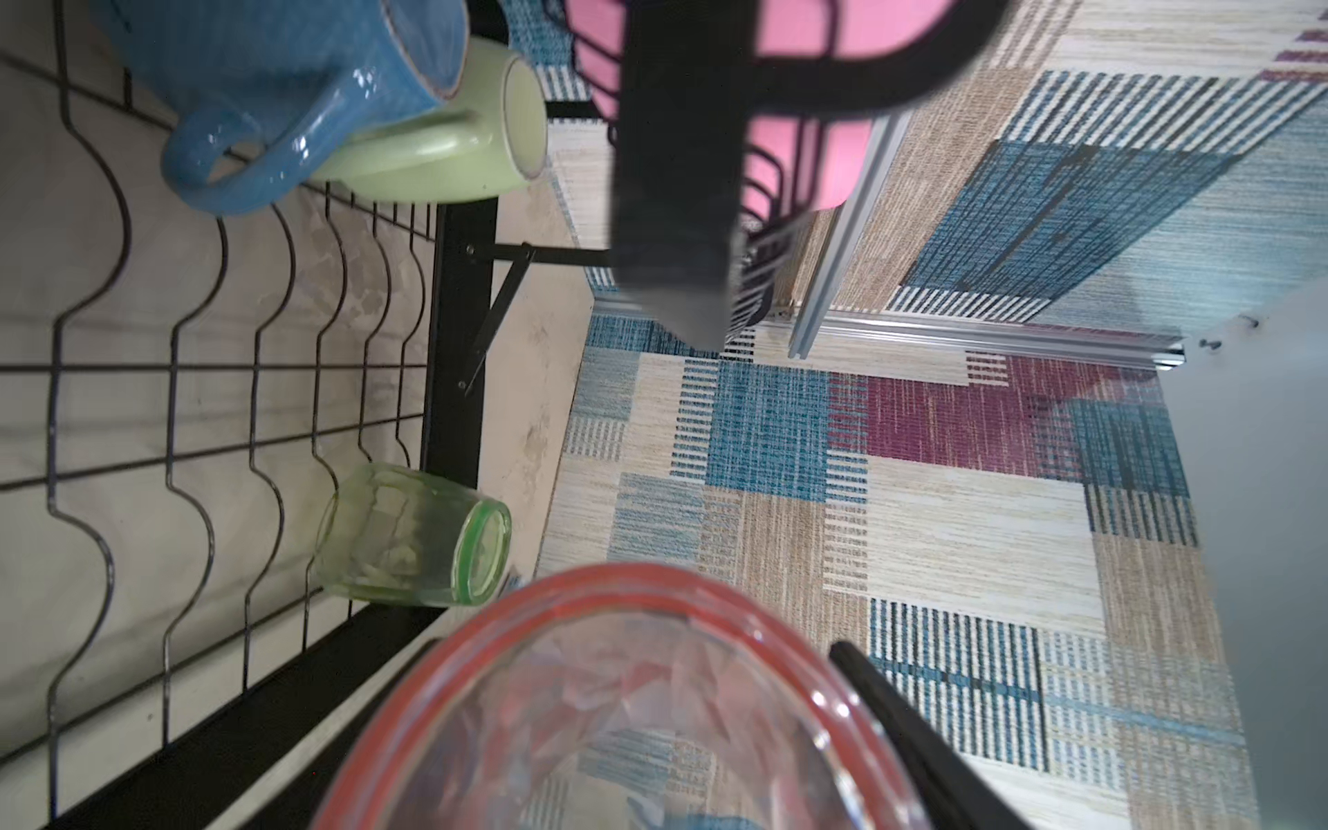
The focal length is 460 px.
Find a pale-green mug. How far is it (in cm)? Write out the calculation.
Pixel: (463, 153)
Opposite edges: (390, 201), (537, 79)
Apparent span = √((537 - 390)² + (201 - 79)²) = 191 px
Physical span ≈ 10.4 cm
Distance from the camera = focal length · physical span / apparent span = 460 · 10.4 / 191 = 25.0 cm
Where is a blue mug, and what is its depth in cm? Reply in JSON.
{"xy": [279, 73], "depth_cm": 15.7}
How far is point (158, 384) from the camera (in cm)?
19.1
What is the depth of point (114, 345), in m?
0.175
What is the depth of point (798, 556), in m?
0.708
